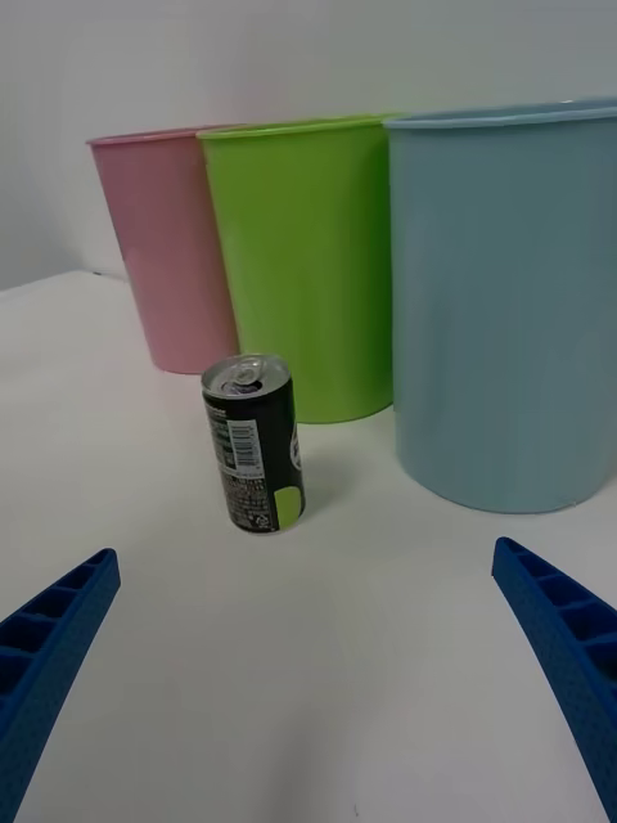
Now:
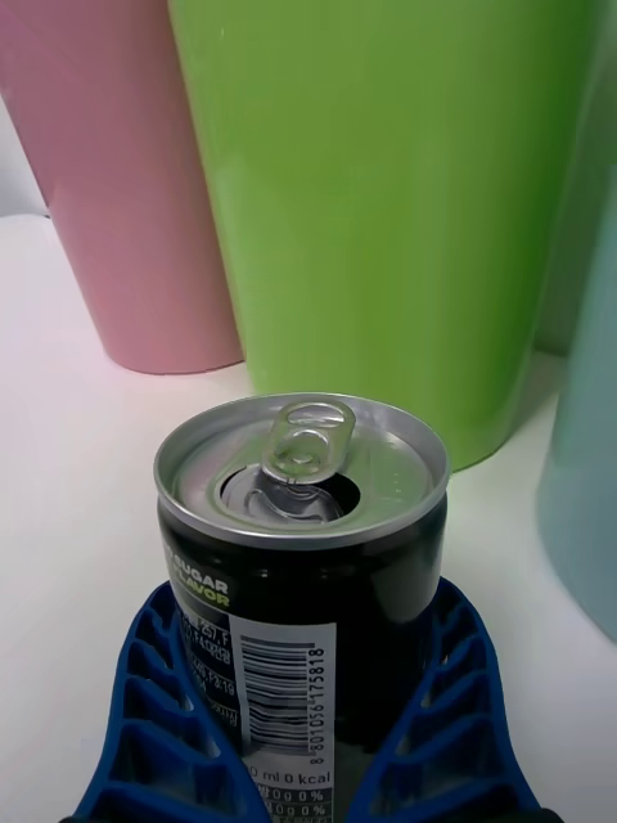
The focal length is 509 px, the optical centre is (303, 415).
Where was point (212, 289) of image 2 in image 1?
[223, 322]
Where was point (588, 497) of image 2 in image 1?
[392, 411]
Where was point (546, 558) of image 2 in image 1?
[388, 454]
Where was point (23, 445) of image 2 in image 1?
[106, 409]
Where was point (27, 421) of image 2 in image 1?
[106, 398]
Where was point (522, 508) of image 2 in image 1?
[383, 435]
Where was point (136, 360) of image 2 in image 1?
[173, 365]
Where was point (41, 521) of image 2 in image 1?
[123, 442]
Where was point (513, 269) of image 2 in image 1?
[367, 310]
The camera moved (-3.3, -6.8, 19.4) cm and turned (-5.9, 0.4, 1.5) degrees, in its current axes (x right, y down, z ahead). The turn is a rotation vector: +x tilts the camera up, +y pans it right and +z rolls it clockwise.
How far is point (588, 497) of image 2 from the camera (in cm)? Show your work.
In image 1: (392, 411)
Lens distortion: small
Without the rotation = (392, 411) rotated by (5.9, -0.4, -1.5) degrees = (388, 356)
Disparity in x = 388 - 588 = -200 px
Pixels from centre = 388 - 303 = 85 px
Depth = (focal length × move right - pixels from centre × move ahead) / disparity = (509 × (-3.3) - 85 × 19.4) / (-200) = (-1679.7 - 1649) / (-200) = -3328.7 / (-200) = 16.6 cm
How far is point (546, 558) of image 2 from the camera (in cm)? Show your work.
In image 1: (388, 454)
Lens distortion: small
Without the rotation = (388, 454) rotated by (5.9, -0.4, -1.5) degrees = (384, 399)
Disparity in x = 384 - 546 = -162 px
Pixels from centre = 384 - 303 = 81 px
Depth = (focal length × move right - pixels from centre × move ahead) / disparity = (509 × (-3.3) - 81 × 19.4) / (-162) = (-1679.7 - 1571.4) / (-162) = -3251.1 / (-162) = 20.1 cm
